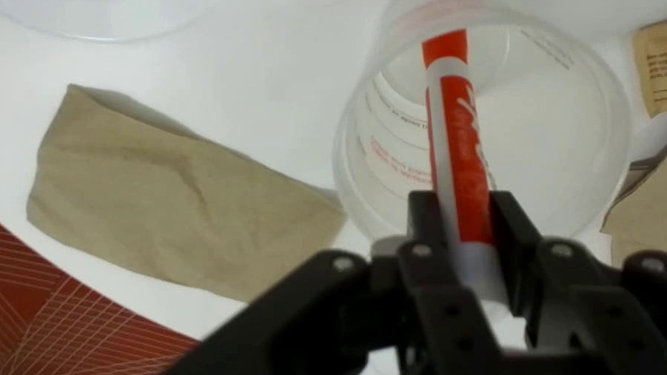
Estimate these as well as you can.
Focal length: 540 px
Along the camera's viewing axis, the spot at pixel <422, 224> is 14.3 cm out.
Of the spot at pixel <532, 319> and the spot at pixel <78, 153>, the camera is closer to the spot at pixel <532, 319>.
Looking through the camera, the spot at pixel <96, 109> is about 27.5 cm away.
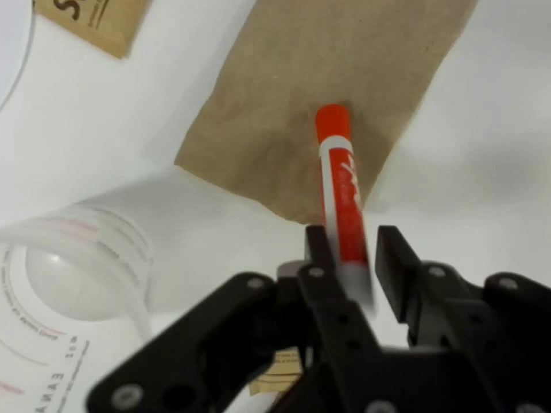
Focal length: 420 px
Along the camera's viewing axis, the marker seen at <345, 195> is 17.7 cm out.
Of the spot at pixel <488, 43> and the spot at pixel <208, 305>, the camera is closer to the spot at pixel <208, 305>.
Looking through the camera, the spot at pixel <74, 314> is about 22.6 cm away.
